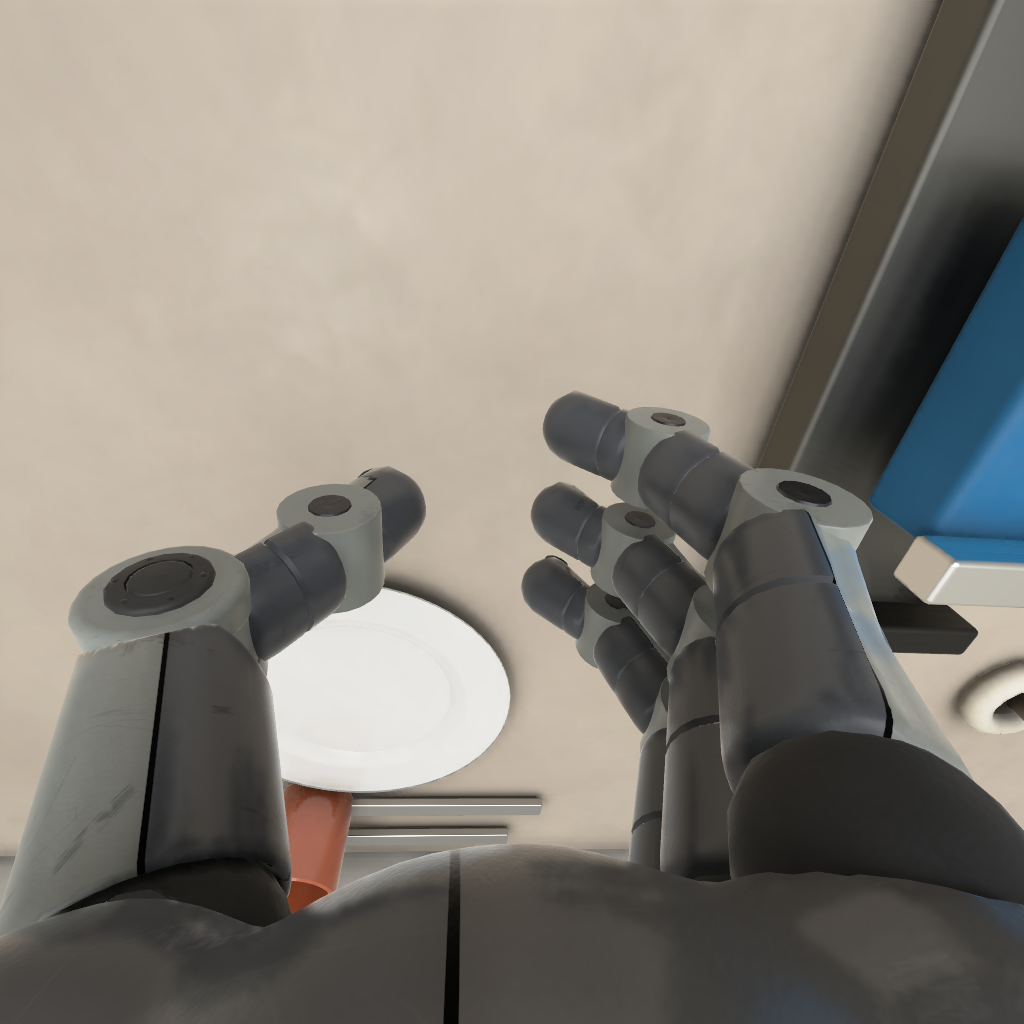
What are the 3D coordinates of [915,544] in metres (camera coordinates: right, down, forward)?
(0.186, 0.015, 0.224)

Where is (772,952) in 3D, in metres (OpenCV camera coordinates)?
(0.016, 0.027, 0.030)

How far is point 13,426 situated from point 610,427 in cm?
35.2

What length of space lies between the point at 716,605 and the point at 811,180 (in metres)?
0.265

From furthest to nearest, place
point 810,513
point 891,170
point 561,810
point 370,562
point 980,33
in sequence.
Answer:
1. point 561,810
2. point 891,170
3. point 980,33
4. point 370,562
5. point 810,513

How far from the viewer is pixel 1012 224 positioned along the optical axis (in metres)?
0.223

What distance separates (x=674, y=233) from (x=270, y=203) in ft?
0.655

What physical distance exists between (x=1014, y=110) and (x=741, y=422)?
164 mm

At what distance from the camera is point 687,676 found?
9.7cm

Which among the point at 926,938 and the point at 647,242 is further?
the point at 647,242

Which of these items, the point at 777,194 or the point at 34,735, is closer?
the point at 777,194

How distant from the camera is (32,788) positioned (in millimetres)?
461

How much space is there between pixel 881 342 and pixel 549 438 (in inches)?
8.61

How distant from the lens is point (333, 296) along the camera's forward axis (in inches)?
10.05

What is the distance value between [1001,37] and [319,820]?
2.122 ft

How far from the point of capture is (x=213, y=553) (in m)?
0.102

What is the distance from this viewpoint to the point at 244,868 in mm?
60

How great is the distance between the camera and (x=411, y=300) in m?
0.258

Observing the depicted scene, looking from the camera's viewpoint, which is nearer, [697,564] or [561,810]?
[697,564]

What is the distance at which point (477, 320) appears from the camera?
0.870 feet

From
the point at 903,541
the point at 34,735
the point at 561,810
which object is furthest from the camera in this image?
the point at 561,810

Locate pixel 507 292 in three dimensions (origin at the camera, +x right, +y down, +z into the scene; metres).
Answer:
(-0.002, -0.117, 0.259)

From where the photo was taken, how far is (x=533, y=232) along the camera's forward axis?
0.245 meters
